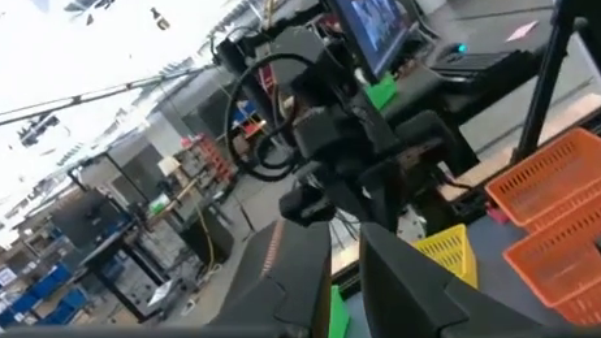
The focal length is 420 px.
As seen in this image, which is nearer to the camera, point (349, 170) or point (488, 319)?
point (488, 319)

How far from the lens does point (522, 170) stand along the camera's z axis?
60.0 cm

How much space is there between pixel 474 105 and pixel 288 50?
0.691m

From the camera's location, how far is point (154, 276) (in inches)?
149.68

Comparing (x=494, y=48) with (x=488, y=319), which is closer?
(x=488, y=319)

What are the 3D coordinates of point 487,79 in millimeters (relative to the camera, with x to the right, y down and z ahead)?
(432, -206, 961)

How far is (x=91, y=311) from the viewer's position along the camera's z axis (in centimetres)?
370.6

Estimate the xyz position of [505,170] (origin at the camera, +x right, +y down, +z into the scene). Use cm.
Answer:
(32.9, 0.3, 66.9)

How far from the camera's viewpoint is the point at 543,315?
449 millimetres

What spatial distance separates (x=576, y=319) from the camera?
1.307 feet

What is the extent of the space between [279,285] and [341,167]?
1.107 feet

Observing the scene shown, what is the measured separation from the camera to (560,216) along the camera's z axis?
1.569 ft

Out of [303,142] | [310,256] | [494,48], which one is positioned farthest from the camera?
[494,48]

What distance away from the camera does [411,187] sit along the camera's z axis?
1.377 ft

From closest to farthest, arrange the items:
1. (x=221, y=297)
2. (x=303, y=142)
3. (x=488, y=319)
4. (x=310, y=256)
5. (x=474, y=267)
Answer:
(x=488, y=319), (x=310, y=256), (x=303, y=142), (x=474, y=267), (x=221, y=297)

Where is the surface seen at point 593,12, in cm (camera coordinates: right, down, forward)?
(41.5, -22.2, 58.2)

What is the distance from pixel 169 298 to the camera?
370.7 centimetres

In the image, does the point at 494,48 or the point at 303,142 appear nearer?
the point at 303,142

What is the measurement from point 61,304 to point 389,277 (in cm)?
431.2

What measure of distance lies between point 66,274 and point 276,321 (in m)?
4.299

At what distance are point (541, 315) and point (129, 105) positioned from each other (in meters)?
4.331

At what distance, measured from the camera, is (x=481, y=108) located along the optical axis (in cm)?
98.3

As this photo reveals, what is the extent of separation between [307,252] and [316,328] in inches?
0.80
